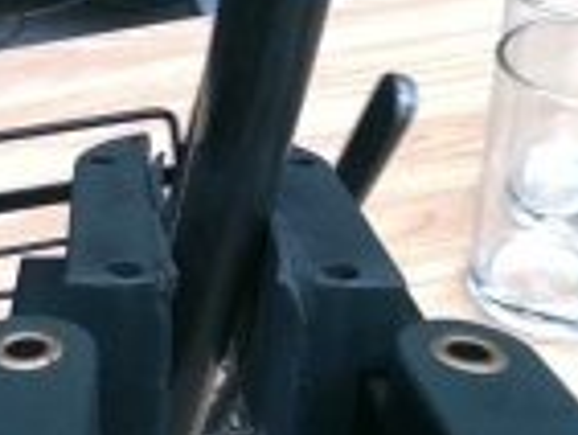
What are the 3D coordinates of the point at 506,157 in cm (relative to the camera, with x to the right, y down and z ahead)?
(7.5, -2.2, 33.8)

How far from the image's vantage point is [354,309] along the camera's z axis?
80mm

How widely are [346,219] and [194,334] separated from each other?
0.019 meters

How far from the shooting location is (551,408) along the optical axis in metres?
0.070

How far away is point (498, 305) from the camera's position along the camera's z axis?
0.377 meters

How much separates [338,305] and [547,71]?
0.301 metres

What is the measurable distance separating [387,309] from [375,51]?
48.8 cm

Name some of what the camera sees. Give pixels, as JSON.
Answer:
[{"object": "dark utensil handle", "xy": [264, 55]}]

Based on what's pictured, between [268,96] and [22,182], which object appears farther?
[22,182]

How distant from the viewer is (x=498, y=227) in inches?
14.12

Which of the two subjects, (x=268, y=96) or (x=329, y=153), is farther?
(x=329, y=153)

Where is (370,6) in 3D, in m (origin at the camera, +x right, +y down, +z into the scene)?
(0.051, -0.140, 0.601)

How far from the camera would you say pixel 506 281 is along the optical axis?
0.368 m

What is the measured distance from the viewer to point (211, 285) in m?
0.090

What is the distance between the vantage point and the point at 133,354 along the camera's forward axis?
0.079m

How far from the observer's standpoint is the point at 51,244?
40.0cm

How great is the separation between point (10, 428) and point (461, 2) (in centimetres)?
57.9

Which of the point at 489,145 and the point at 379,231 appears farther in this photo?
the point at 379,231
